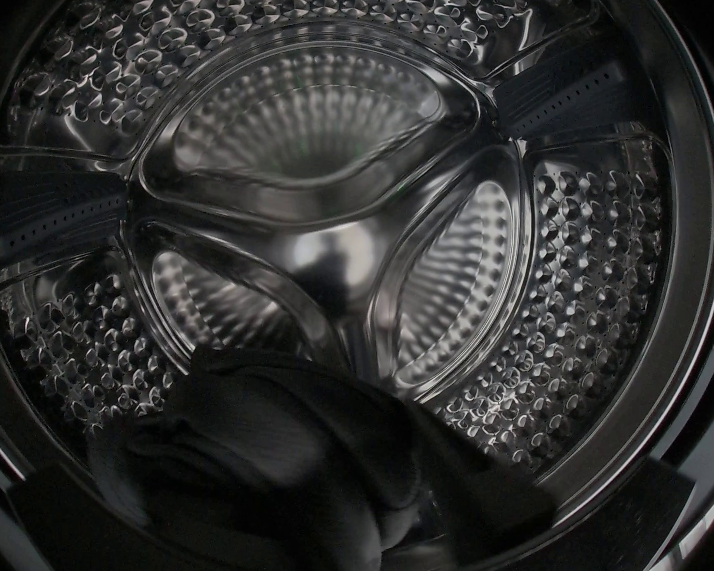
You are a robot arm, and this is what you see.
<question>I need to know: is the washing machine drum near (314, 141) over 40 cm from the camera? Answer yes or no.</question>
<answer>no</answer>
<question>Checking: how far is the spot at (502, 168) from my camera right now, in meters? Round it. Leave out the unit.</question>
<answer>0.22</answer>
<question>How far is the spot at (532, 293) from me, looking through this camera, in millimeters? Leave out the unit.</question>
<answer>238</answer>
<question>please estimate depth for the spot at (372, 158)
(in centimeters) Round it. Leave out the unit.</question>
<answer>18</answer>
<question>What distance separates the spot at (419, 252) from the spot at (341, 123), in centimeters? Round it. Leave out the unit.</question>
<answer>15</answer>
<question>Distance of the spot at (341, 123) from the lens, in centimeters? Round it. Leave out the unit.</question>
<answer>18</answer>
